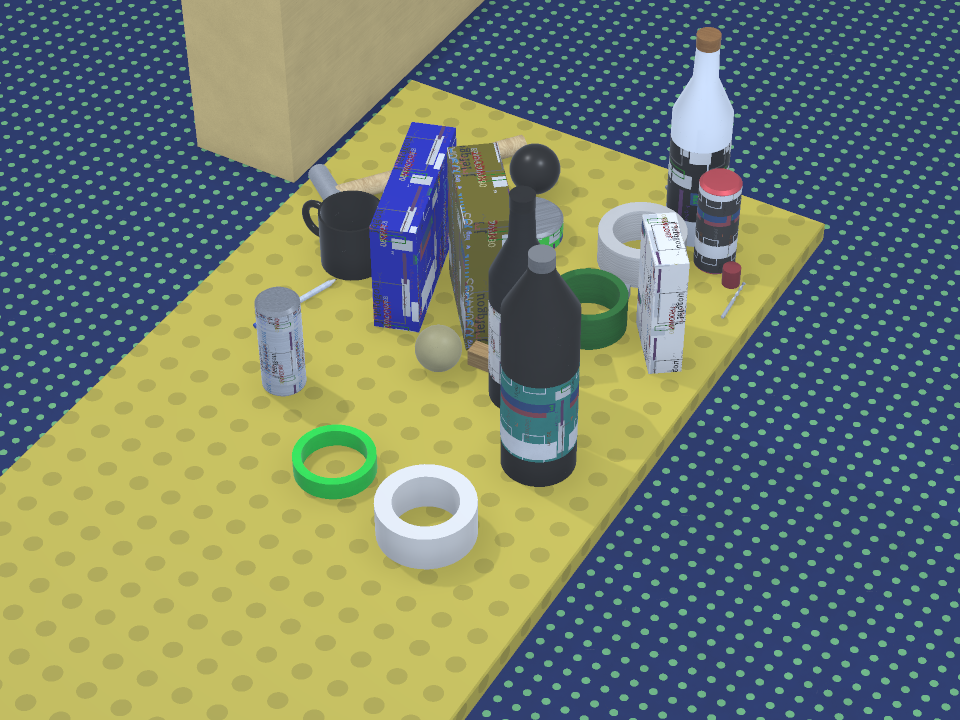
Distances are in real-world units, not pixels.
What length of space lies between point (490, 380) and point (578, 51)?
5.715 feet

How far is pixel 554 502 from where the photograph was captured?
2555 mm

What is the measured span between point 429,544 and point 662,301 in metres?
0.419

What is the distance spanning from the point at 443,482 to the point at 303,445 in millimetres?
181

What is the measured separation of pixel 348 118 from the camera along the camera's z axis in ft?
13.385

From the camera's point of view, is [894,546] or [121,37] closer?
[894,546]

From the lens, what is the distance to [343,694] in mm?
2355

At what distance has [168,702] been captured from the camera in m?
2.348

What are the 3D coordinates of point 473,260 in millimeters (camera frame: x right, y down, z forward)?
(-8, -117, 2646)

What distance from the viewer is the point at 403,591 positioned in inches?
96.80

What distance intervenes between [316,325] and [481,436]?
0.924ft

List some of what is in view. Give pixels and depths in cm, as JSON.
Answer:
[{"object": "block", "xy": [478, 356], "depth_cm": 270.4}, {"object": "can", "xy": [280, 341], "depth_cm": 262.0}]

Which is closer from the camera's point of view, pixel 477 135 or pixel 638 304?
pixel 638 304

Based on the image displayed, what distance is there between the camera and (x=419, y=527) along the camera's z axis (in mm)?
2463

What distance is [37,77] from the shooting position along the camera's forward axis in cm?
422.8

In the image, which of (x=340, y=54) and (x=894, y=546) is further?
(x=340, y=54)

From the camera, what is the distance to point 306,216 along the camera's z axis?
2.868 meters

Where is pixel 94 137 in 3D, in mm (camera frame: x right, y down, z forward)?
(-699, -404, 4092)
